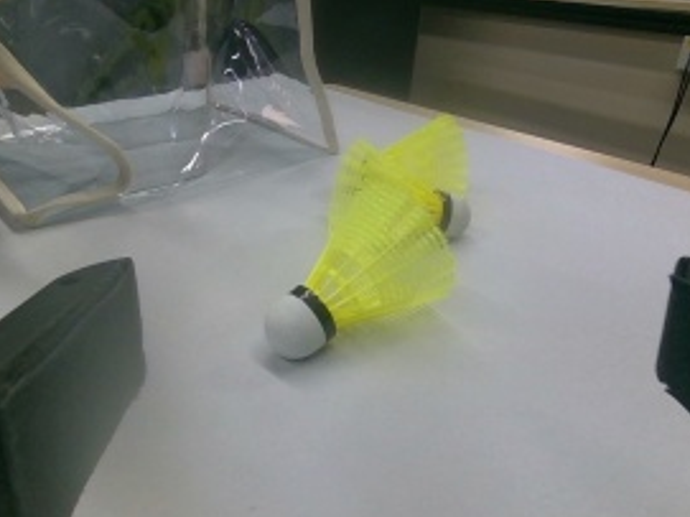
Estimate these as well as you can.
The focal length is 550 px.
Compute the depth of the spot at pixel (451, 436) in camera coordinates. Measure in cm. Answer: The camera sees the spot at pixel (451, 436) at a depth of 19.8 centimeters.
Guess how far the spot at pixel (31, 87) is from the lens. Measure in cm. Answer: The spot at pixel (31, 87) is at a depth of 26.6 centimeters.
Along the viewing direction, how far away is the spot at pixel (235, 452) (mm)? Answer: The distance between the lens and the spot at pixel (235, 452) is 190 millimeters.
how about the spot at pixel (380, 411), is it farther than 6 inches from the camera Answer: Yes
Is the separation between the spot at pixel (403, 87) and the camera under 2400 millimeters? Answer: Yes
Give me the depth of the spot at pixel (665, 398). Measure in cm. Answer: The distance from the camera to the spot at pixel (665, 398) is 21.7 centimeters.
